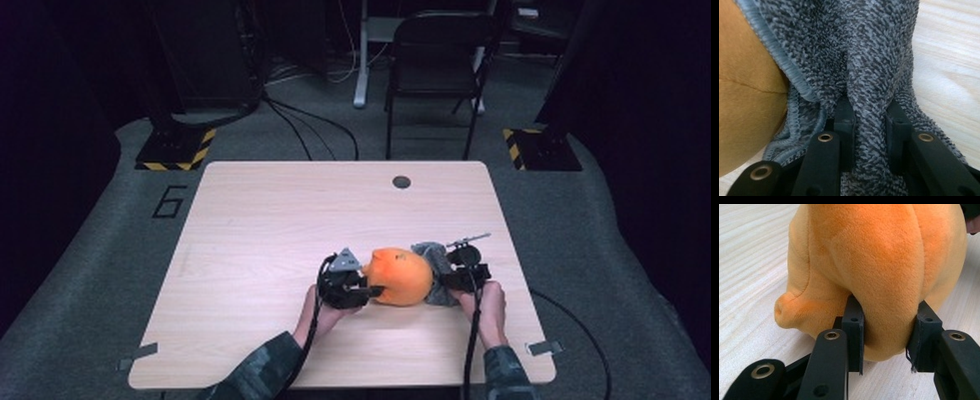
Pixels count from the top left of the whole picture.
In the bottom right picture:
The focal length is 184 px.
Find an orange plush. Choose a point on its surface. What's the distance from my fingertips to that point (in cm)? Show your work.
Where the fingertips would meet: pixel (883, 310), depth ≈ 11.4 cm
Orange plush: pixel (887, 282), depth ≈ 7.6 cm
Forward = object depth - fingertip depth = 7.6 - 11.4 = -3.8 cm
Right of the fingertips ≈ -0.1 cm
Down from the fingertips ≈ -1.4 cm
Distance = √(forward² + right² + down²) = √((-3.8)² + (-0.1)² + (-1.4)²) = 4.1 cm
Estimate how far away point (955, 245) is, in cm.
9.2
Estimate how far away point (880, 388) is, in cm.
13.7
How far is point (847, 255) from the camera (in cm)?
7.6
